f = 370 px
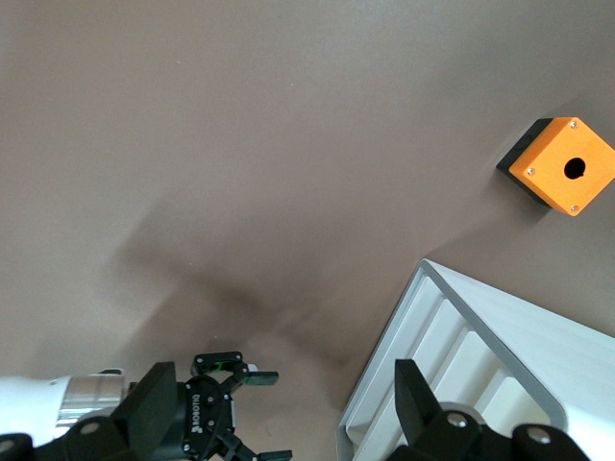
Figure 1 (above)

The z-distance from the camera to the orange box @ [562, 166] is 375 mm.
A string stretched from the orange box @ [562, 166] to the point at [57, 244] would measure 603 mm.
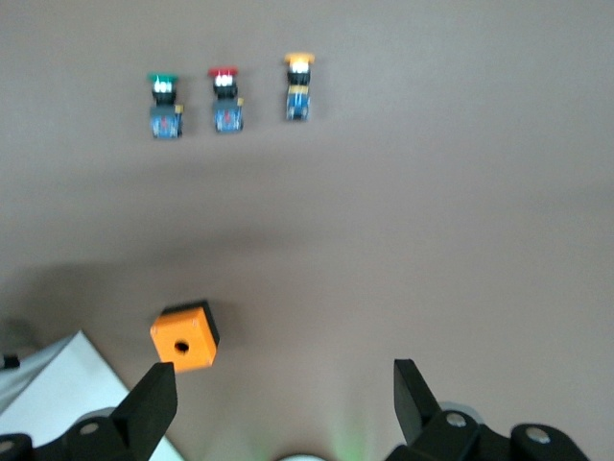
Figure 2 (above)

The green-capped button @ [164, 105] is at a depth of 474 mm.
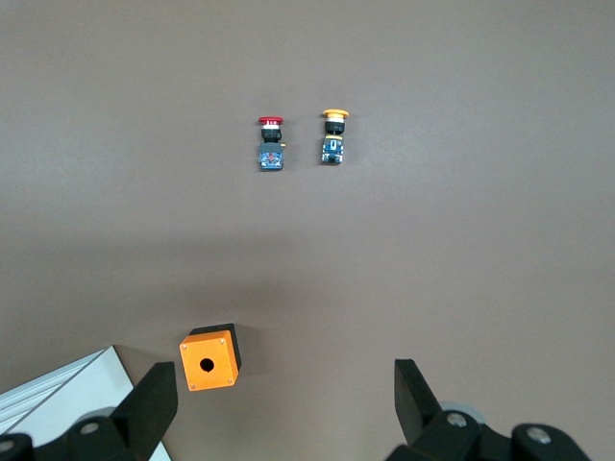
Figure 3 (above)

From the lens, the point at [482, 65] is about 560 mm away.
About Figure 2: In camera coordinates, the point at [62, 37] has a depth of 466 mm.
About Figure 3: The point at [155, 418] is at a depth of 129 mm.
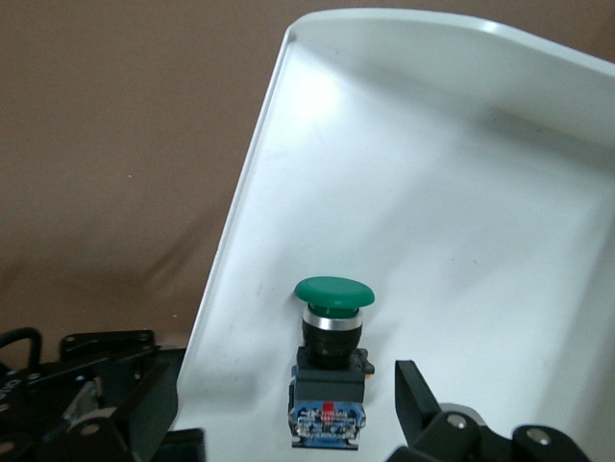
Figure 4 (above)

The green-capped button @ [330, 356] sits 184 mm from the camera.
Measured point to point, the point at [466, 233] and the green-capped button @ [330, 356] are 98 mm apart.
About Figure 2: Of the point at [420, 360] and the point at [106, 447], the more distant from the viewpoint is the point at [420, 360].
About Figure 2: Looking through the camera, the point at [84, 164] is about 514 mm away.
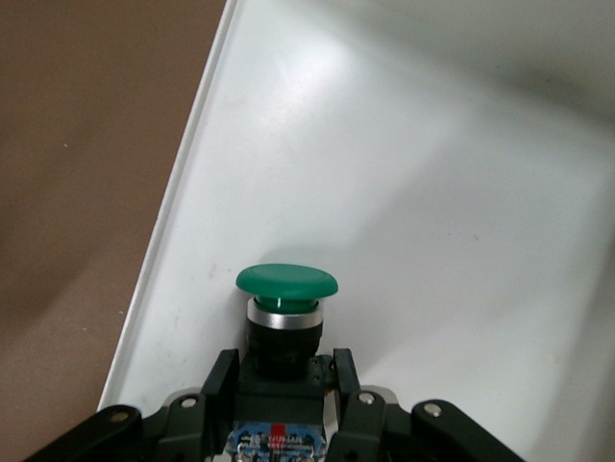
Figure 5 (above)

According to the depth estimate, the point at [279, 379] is 136 mm from the camera.
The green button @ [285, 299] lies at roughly 133 mm from the camera.
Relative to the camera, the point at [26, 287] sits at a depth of 217 mm.
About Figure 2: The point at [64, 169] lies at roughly 515 mm from the camera.
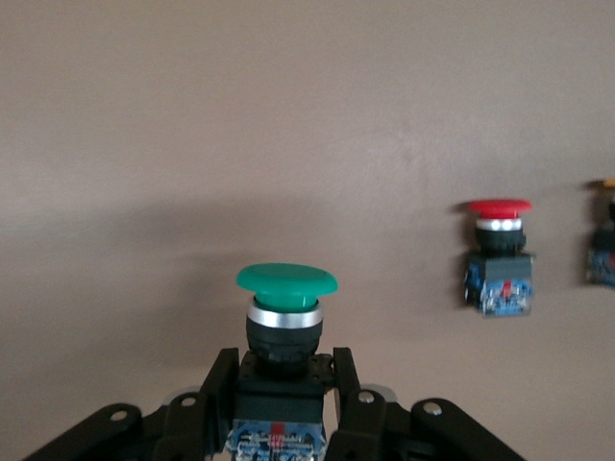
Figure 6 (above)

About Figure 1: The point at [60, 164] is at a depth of 454 mm.
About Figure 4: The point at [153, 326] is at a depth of 284 mm.
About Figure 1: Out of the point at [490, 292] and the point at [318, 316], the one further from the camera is the point at [318, 316].
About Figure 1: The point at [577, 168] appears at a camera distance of 380 mm.
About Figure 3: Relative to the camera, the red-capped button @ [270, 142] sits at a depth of 560 mm.
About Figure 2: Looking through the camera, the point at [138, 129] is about 503 mm away.
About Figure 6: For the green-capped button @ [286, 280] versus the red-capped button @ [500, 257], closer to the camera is the green-capped button.
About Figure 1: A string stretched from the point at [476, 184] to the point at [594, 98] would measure 155 mm.
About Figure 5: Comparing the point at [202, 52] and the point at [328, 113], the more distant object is the point at [202, 52].
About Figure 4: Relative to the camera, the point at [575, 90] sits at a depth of 152 mm.
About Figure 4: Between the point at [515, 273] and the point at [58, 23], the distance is 344 mm.
